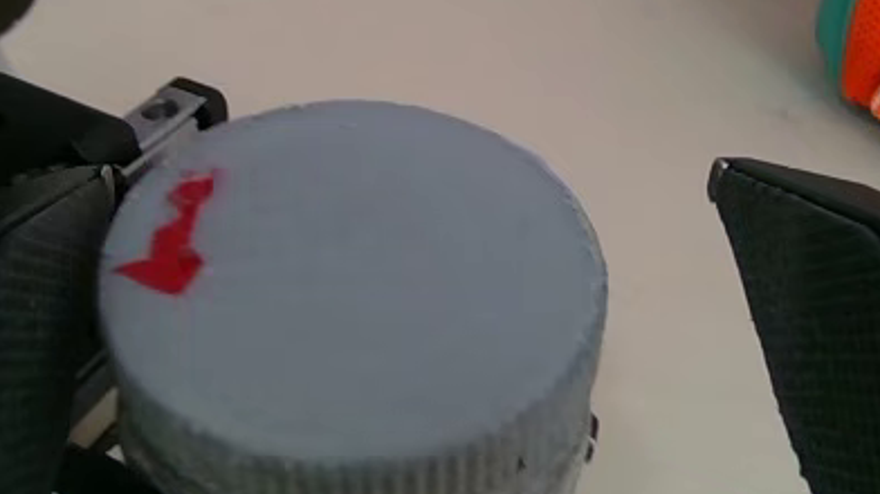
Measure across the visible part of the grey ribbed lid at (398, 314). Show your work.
Physical size ≈ 4.4 cm
Edge pixels: (102, 314), (605, 314)
Apparent size = 605 − 102 = 503 px
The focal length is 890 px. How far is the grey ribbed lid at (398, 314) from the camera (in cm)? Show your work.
Depth = focal length × physical size / apparent size = 890 × 4.4 / 503 = 7.8 cm
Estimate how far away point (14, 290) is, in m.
0.07
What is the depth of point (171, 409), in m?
0.07
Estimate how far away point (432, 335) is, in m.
0.07
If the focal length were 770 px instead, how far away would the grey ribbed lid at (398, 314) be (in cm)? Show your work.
Depth = focal length × physical size / apparent size = 770 × 4.4 / 503 = 6.7 cm
